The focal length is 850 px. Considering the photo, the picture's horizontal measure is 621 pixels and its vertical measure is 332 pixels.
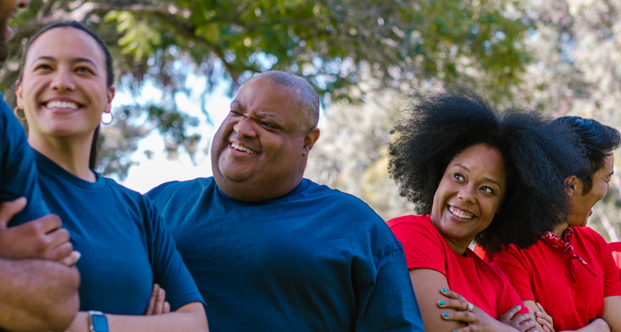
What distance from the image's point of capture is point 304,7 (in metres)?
11.6

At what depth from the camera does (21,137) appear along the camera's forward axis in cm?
232

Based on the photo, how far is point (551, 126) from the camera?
3888 millimetres

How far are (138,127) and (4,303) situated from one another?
59.3 feet

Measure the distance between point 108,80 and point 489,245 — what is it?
1867mm

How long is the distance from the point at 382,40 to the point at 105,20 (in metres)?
3.78

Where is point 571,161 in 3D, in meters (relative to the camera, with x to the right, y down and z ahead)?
(1.18, -0.02, 3.92)

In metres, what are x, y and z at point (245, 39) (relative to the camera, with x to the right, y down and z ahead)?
(-0.95, -1.84, 12.30)

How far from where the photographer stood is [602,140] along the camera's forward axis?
4305 mm

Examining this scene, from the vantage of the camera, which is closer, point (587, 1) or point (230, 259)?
point (230, 259)

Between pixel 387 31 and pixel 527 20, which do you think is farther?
pixel 527 20

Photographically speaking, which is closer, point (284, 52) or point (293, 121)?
point (293, 121)

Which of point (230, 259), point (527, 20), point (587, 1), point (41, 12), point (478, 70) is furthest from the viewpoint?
point (587, 1)

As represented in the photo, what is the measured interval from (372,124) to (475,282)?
3377 cm

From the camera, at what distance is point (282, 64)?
12.0m

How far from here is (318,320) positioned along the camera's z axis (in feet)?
10.1

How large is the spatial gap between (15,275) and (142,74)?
13.2 m

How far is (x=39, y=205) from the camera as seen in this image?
2.30 m

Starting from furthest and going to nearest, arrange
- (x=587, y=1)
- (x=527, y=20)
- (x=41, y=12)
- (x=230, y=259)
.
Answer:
(x=587, y=1)
(x=527, y=20)
(x=41, y=12)
(x=230, y=259)

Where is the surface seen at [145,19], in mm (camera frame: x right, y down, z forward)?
(-2285, -2031, 11640)

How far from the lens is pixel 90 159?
294cm

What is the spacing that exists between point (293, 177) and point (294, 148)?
12 centimetres

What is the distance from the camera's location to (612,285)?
409 centimetres
